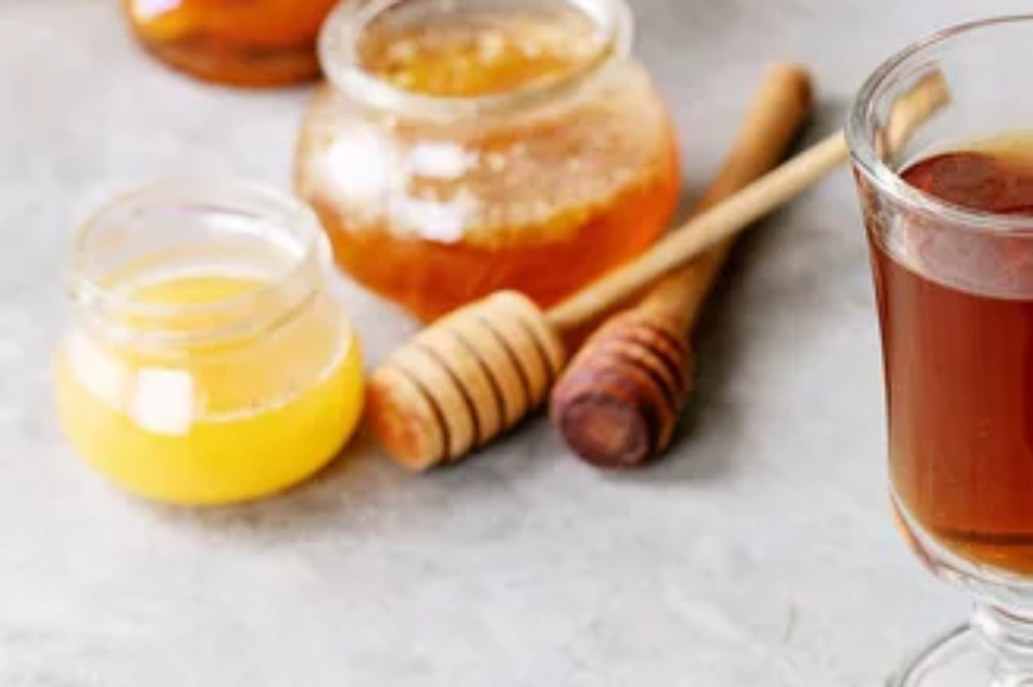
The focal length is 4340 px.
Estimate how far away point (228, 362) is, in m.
0.928
